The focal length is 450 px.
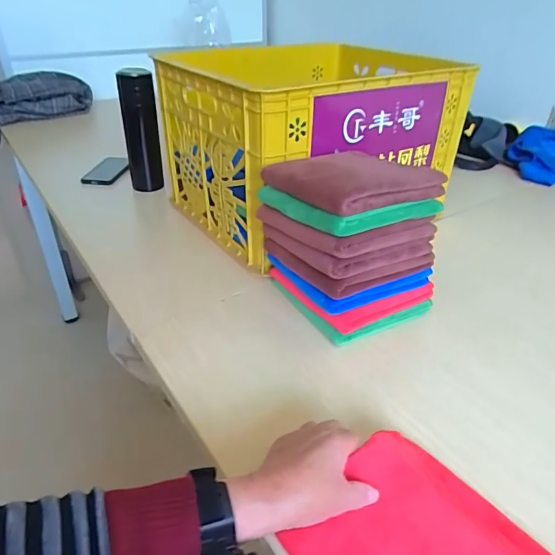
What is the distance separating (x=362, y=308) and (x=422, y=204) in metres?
0.151

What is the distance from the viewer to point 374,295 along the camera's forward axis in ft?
1.912

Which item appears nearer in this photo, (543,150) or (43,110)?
(543,150)

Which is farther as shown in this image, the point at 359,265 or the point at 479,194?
the point at 479,194

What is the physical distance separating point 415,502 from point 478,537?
0.053 meters

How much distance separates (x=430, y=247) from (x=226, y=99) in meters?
0.363

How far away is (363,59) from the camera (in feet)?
3.612

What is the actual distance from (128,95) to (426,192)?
758mm

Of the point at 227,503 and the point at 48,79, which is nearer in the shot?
the point at 227,503

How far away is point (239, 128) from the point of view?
67.6 cm

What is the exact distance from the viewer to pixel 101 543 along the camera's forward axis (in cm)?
27.7

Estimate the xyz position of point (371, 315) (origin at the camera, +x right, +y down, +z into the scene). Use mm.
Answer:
(123, 49, 588)

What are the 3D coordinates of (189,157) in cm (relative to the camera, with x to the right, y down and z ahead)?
(-16.2, -22.3, 83.1)

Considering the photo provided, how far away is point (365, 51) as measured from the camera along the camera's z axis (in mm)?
1126

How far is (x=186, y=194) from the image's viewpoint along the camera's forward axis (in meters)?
0.920

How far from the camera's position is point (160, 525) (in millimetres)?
303

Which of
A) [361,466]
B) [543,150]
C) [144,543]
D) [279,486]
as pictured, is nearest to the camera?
[144,543]

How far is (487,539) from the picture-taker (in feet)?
1.215

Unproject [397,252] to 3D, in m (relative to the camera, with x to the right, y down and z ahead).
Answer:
(0.151, -0.032, 0.565)

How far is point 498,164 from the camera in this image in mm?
1313

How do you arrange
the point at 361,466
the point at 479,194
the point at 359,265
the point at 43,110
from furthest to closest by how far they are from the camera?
the point at 43,110 > the point at 479,194 > the point at 359,265 > the point at 361,466

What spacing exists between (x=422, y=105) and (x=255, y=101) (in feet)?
1.098

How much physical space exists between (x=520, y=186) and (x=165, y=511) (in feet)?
4.046
